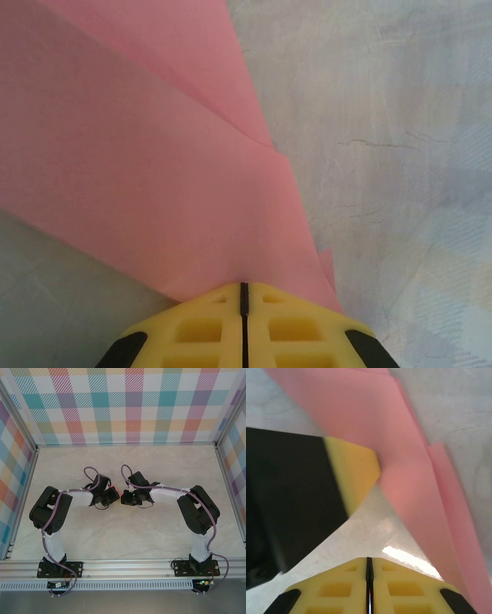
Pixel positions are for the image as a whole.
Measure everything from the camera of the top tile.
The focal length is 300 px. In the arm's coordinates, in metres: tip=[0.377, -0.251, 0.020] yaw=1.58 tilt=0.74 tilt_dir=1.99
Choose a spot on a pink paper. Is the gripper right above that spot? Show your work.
Pink paper: at (138, 168)
Spot straight below the gripper: (239, 295)
Gap right in the image: about -0.030 m
Gap up in the image: about 0.043 m
Image right, in the arm's axes = (cos(yaw), sin(yaw)) = (cos(1.58), sin(1.58)) = (-0.009, 1.000)
Image up, in the arm's axes = (-sin(yaw), cos(yaw)) = (-1.000, -0.009)
Move = gap right * image right + gap up * image up = -0.030 * (-0.009, 1.000) + 0.043 * (-1.000, -0.009) = (-0.043, -0.030) m
New position = tip + move = (0.377, -0.251) + (-0.043, -0.030) = (0.334, -0.281) m
Length of the move = sqrt((-0.043)^2 + (-0.030)^2) = 0.052 m
Lined up (within 0.02 m)? 0.052 >= 0.02, so no
